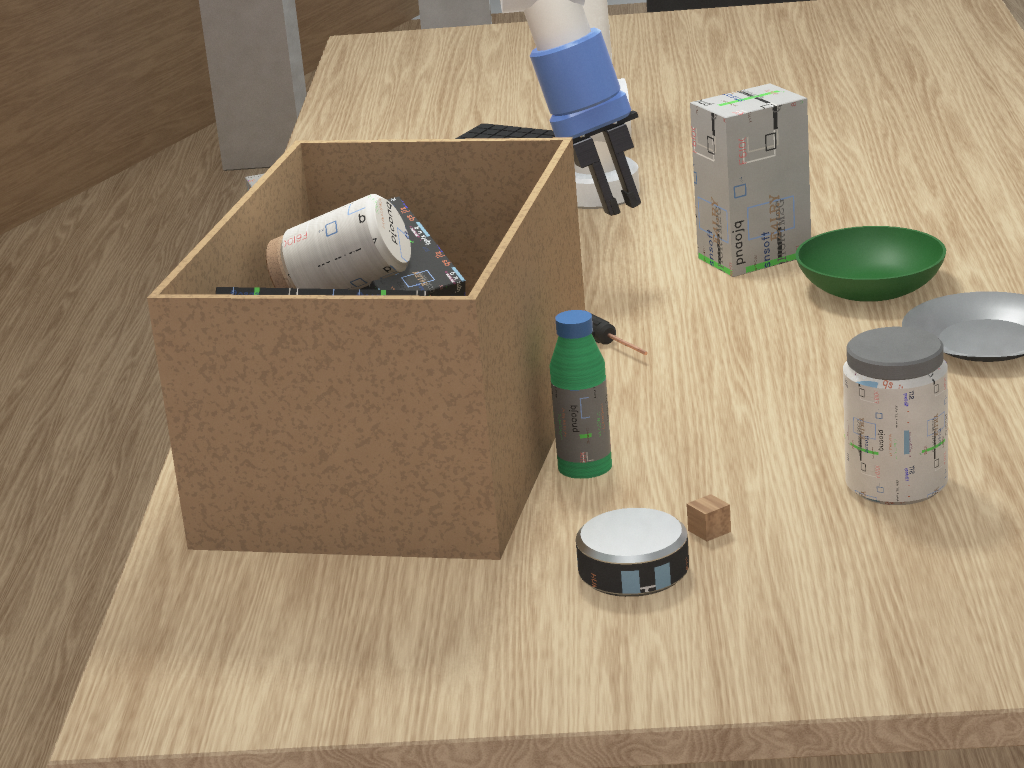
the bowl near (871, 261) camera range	2.2 m.
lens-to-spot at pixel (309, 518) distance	1.7 m.
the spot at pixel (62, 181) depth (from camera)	5.2 m.
